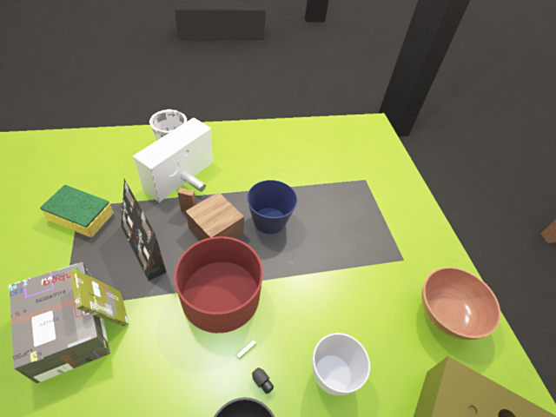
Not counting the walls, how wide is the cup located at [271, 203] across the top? 8.8 centimeters
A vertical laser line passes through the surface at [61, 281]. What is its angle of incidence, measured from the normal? 0 deg
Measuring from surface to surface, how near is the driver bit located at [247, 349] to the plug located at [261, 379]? 2.7 centimeters
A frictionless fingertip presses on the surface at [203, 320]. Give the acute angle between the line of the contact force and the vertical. 89 deg
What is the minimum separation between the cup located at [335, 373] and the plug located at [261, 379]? 5.8 centimeters
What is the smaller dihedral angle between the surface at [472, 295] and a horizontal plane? 56 deg
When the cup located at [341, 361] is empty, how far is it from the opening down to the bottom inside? 5.7 centimeters
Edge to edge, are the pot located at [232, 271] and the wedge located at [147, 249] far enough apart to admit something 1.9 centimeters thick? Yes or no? yes
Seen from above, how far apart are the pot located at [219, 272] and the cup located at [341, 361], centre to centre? 21.3 centimeters
